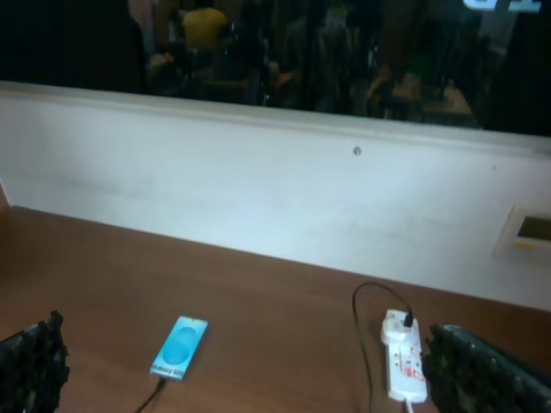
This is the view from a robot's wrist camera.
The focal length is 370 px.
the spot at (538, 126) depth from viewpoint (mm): 741
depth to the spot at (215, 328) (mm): 788
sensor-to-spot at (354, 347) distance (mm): 781
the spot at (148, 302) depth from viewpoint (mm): 836
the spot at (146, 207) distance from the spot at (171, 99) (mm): 332
